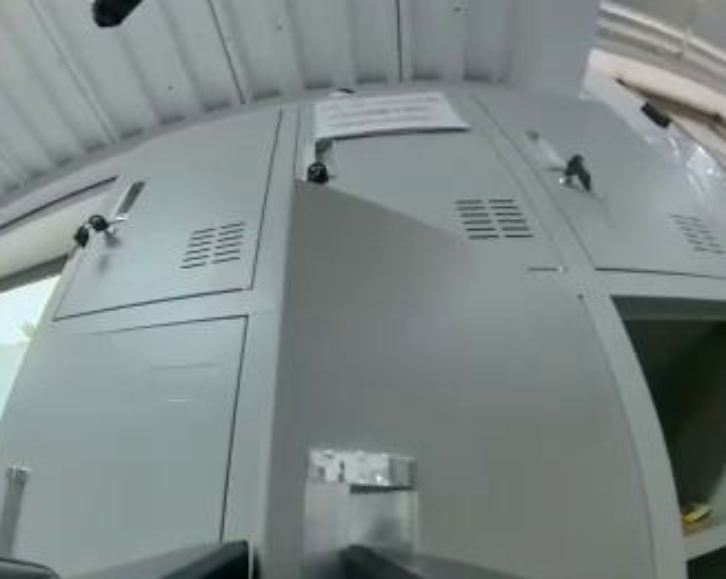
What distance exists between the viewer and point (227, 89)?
1471mm

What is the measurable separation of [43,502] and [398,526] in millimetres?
303

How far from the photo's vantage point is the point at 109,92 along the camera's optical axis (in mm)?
1316

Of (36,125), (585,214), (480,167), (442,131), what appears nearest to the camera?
(585,214)

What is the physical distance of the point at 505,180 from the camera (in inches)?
15.55

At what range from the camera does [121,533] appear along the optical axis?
155 mm

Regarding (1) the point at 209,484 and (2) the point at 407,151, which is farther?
(2) the point at 407,151

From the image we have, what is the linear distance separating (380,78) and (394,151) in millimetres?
1356

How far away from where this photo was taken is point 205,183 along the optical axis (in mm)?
436

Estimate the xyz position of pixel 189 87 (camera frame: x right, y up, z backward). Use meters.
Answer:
(-0.754, 1.003, -1.415)

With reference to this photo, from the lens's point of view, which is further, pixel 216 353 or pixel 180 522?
pixel 216 353

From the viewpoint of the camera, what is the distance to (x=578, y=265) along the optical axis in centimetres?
30.8

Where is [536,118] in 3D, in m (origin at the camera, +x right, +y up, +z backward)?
(0.274, 0.276, -0.514)

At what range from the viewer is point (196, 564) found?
0.202ft

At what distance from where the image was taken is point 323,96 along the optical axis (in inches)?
57.83

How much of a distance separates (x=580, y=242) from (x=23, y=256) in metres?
2.63

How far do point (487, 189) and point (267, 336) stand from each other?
0.947 feet

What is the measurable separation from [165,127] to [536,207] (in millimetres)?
1781

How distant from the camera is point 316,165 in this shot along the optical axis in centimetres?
36.5

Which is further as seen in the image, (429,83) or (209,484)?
(429,83)

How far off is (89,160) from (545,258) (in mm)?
2053

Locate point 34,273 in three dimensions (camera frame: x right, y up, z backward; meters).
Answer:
(-2.077, 0.245, -1.583)

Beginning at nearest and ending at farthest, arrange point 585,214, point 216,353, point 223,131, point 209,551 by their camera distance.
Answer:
point 209,551 < point 216,353 < point 585,214 < point 223,131
